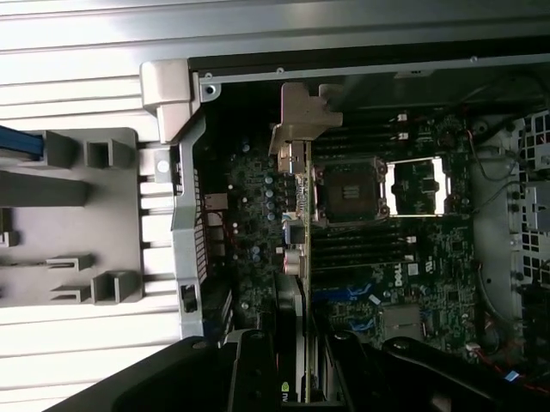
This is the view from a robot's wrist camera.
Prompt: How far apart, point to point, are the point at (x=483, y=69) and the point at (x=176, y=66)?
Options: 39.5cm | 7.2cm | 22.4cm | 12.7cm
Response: 22.4cm

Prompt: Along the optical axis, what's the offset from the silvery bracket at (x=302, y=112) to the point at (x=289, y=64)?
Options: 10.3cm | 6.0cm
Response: 10.3cm

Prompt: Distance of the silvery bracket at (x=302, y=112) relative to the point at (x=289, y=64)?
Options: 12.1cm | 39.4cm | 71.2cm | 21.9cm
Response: 12.1cm

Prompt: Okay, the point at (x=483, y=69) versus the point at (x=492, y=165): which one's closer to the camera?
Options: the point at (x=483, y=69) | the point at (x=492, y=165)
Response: the point at (x=483, y=69)

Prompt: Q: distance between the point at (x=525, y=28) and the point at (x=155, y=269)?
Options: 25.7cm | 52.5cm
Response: 52.5cm

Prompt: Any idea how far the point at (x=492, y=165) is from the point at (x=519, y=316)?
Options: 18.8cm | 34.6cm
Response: 18.8cm

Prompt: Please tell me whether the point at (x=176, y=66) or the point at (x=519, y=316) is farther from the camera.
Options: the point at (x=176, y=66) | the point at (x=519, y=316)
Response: the point at (x=519, y=316)

